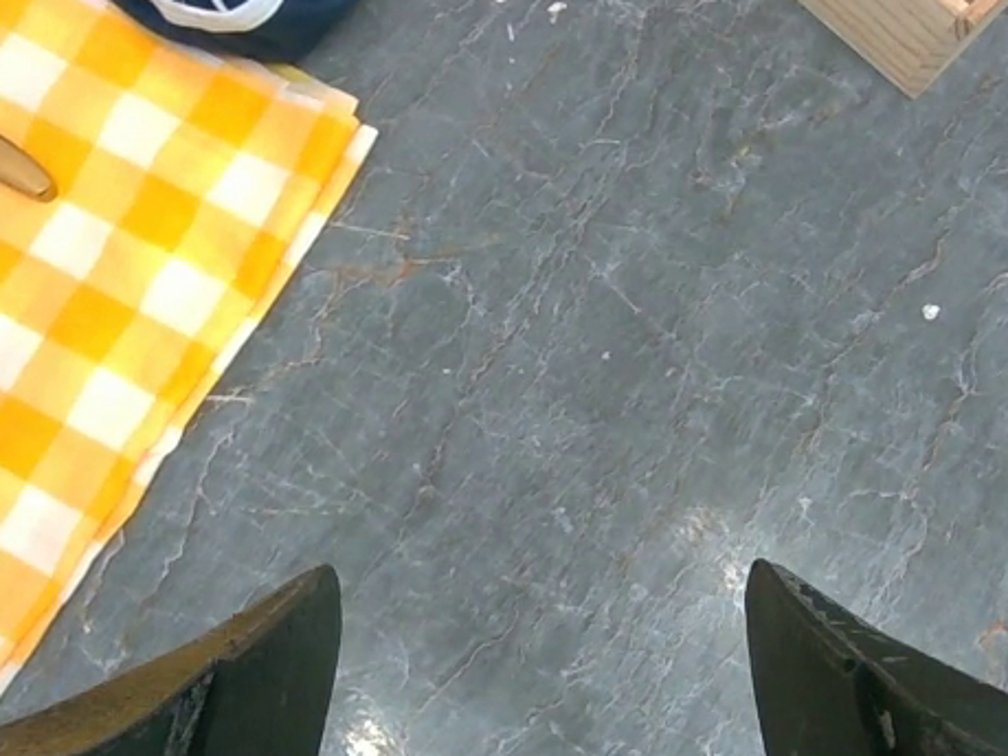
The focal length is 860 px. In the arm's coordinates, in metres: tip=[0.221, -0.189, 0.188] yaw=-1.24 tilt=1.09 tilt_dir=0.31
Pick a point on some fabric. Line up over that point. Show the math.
Fabric: at (60, 335)
Going straight down, the gripper lands at: (530, 623)
Offset right in the picture ≈ -0.179 m
Offset up in the picture ≈ 0.108 m
Picture right, in the arm's axes = (cos(yaw), sin(yaw)) = (cos(-1.24), sin(-1.24)) = (0.325, -0.946)
Picture up, in the arm's axes = (-sin(yaw), cos(yaw)) = (0.946, 0.325)
Move = offset right · picture right + offset up · picture up = -0.179 · (0.325, -0.946) + 0.108 · (0.946, 0.325) = (0.044, 0.204) m
Target = tip + move = (0.221, -0.189) + (0.044, 0.204) = (0.265, 0.015) m
Distance to move = √(0.044² + 0.204²) = 0.209 m
Lined up to begin with (within 0.02 m)? 0.209 ≥ 0.02, so no
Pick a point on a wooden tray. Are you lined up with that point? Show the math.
Wooden tray: at (908, 5)
Going straight down, the gripper lands at: (530, 623)
Offset right in the picture ≈ 0.147 m
Offset up in the picture ≈ 0.235 m
Picture right, in the arm's axes = (cos(yaw), sin(yaw)) = (cos(-1.24), sin(-1.24)) = (0.325, -0.946)
Picture up, in the arm's axes = (-sin(yaw), cos(yaw)) = (0.946, 0.325)
Move = offset right · picture right + offset up · picture up = 0.147 · (0.325, -0.946) + 0.235 · (0.946, 0.325) = (0.270, -0.063) m
Target = tip + move = (0.221, -0.189) + (0.270, -0.063) = (0.491, -0.252) m
Distance to move = √(0.270² + (-0.063)²) = 0.277 m
Lined up (within 0.02 m)? 0.277 ≥ 0.02, so no
